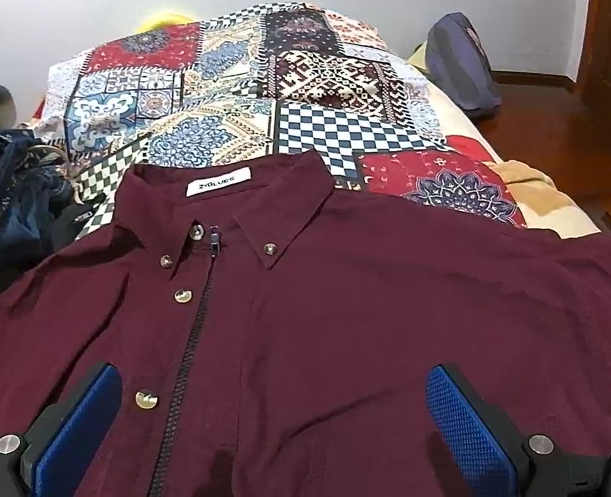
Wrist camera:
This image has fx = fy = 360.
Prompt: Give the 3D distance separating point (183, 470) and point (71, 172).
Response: About 19.3 inches.

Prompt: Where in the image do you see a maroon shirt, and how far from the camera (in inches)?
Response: (341, 347), 8.5 inches

